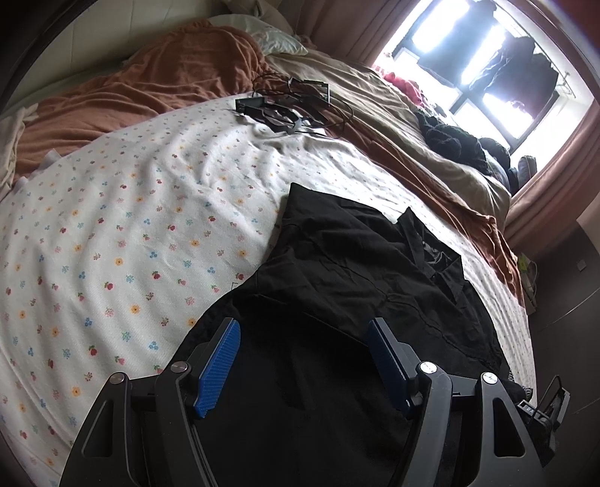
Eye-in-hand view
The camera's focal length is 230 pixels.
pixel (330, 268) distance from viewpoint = 22.7cm.
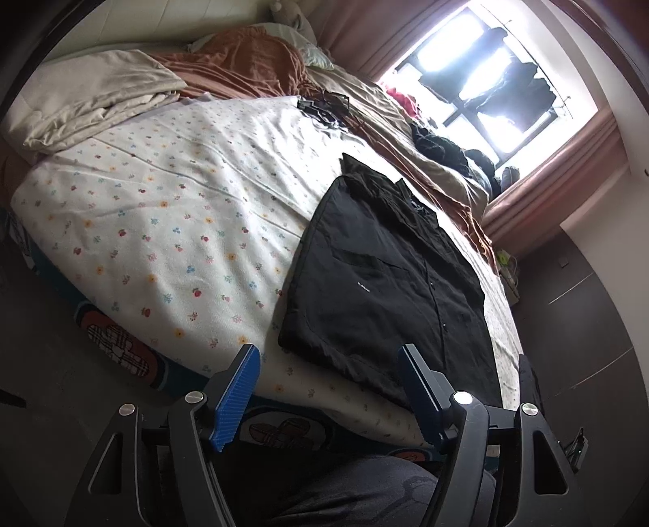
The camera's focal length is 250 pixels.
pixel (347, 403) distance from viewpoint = 19.6cm.
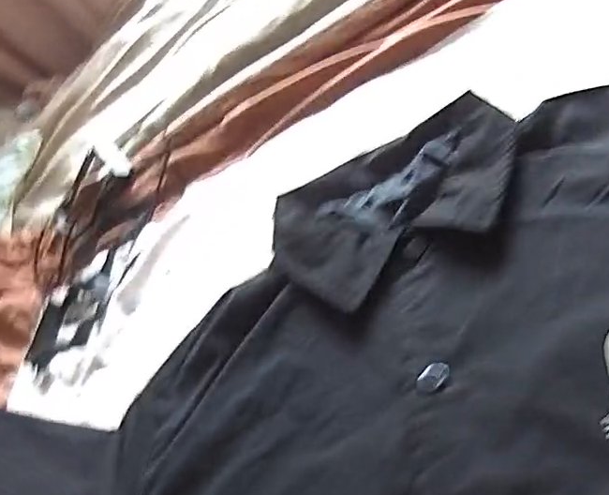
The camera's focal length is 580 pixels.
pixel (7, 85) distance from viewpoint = 138.1cm.
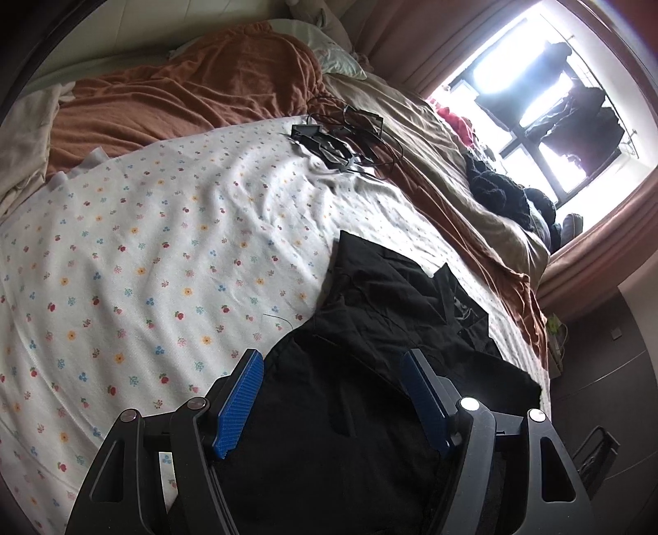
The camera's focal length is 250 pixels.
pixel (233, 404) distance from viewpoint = 7.9cm.
